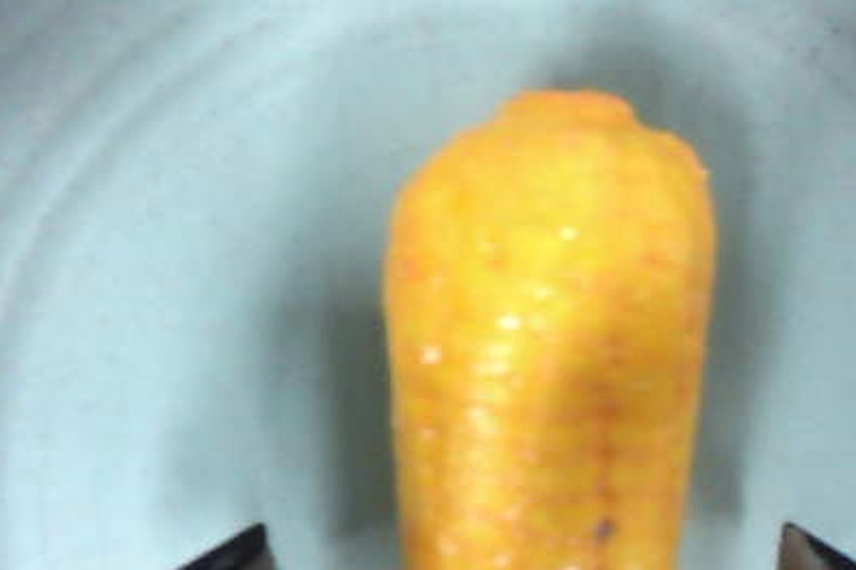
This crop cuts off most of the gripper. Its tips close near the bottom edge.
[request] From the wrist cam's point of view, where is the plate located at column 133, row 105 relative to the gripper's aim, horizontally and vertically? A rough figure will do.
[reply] 54 millimeters left, 57 millimeters up.
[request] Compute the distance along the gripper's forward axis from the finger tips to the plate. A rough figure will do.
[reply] Roughly 23 millimeters.
